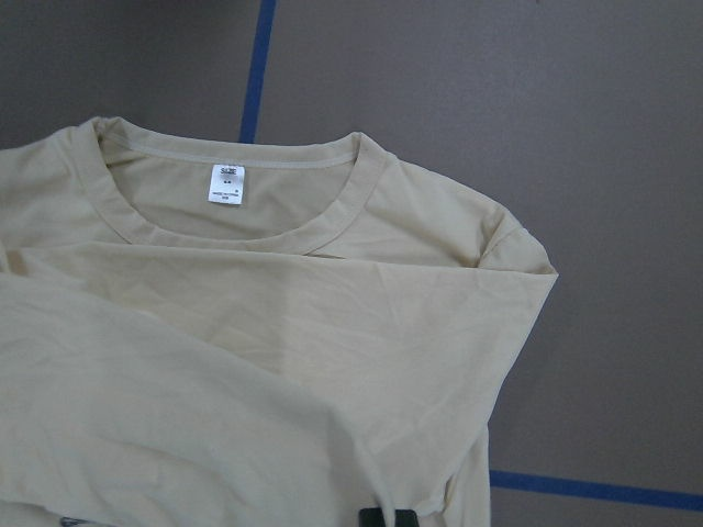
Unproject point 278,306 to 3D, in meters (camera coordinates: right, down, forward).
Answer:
(-0.047, 0.025, 0.323)

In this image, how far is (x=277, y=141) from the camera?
33.5cm

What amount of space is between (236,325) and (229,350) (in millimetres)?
16

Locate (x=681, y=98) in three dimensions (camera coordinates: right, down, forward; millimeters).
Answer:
(228, -117, 352)

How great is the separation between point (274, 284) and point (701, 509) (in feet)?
1.009

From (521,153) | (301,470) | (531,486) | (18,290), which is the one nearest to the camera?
(301,470)

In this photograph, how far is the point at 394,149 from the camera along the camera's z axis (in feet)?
1.112

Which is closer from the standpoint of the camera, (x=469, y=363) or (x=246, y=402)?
(x=246, y=402)

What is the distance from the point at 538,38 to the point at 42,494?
0.407m

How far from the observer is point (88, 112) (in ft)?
1.084

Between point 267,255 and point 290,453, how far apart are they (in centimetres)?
12.9

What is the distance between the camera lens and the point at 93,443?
0.261m

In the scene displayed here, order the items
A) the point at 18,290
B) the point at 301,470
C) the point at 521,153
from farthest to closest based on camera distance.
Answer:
the point at 521,153, the point at 18,290, the point at 301,470

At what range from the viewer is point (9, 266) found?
314mm

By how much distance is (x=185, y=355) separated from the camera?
0.862 ft

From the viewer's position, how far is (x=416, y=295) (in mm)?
327

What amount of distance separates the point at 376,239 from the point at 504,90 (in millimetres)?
136

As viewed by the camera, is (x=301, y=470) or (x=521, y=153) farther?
(x=521, y=153)

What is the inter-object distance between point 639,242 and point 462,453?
18.3 cm

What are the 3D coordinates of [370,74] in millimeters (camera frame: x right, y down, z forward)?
(13, -129, 343)

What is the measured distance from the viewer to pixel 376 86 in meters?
0.343

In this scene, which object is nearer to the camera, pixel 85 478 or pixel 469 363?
pixel 85 478

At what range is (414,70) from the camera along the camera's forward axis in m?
0.345
